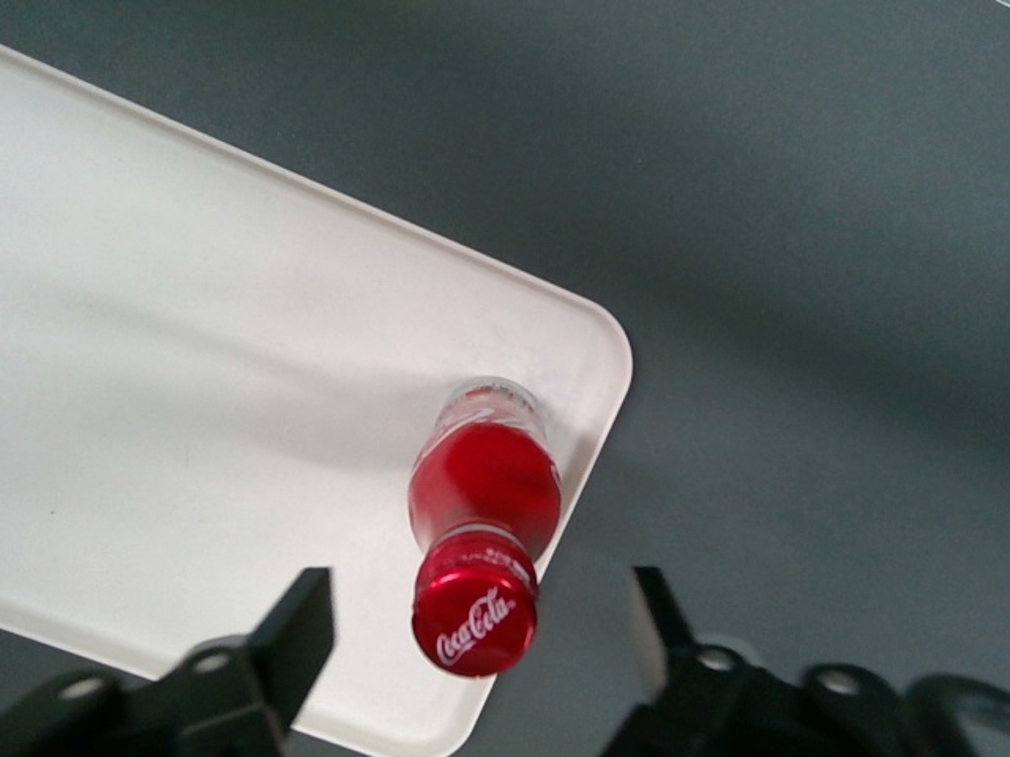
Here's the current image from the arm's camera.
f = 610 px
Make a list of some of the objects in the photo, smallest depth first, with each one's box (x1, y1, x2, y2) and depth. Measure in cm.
- red Coca-Cola bottle: [409, 377, 560, 677], 17.1 cm
- white plastic tray: [0, 47, 631, 755], 30.1 cm

